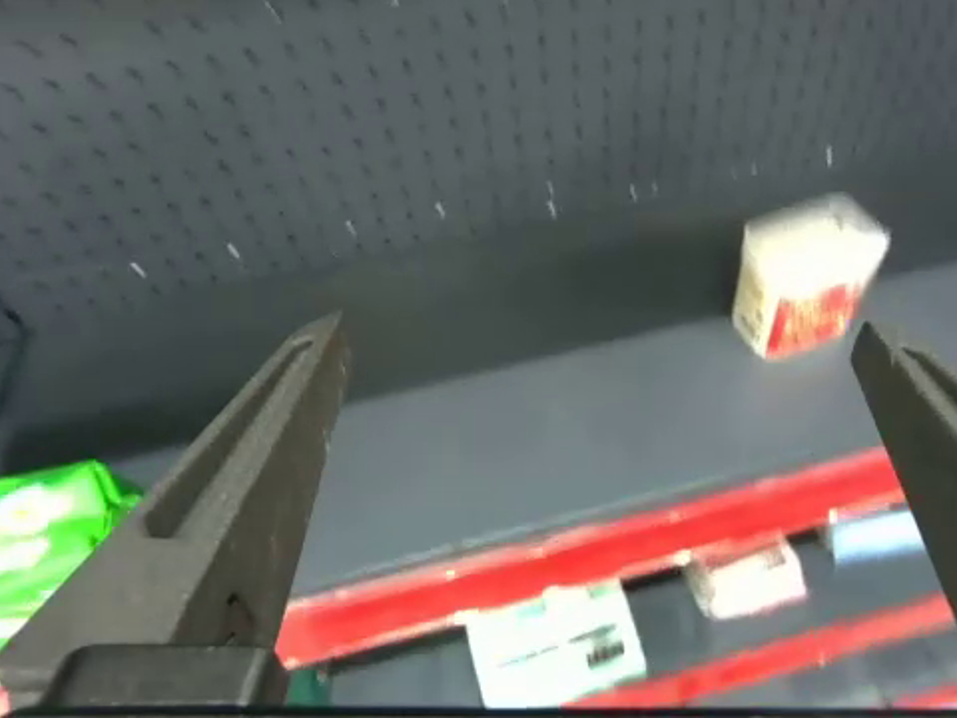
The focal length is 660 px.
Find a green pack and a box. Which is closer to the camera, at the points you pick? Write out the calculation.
Green pack: at (10, 529), depth ≈ 31.0 cm
Box: at (812, 252), depth ≈ 42.3 cm
Comparison: 31.0 < 42.3
Answer: green pack
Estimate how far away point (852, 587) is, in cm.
77.0
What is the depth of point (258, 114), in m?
0.466
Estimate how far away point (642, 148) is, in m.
0.565
